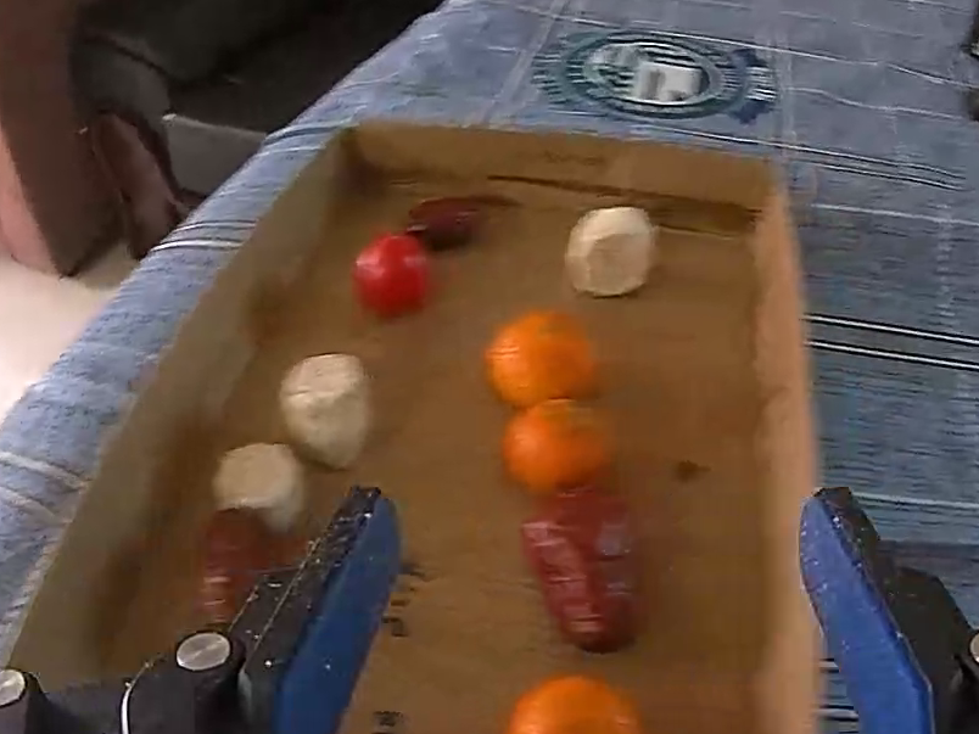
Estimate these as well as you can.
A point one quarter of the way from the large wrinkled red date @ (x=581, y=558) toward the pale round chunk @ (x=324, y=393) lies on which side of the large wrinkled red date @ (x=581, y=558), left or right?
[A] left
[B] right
[A]
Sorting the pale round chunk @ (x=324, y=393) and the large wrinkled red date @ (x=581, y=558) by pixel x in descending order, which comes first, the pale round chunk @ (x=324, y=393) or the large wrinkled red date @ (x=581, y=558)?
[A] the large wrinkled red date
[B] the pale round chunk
[A]
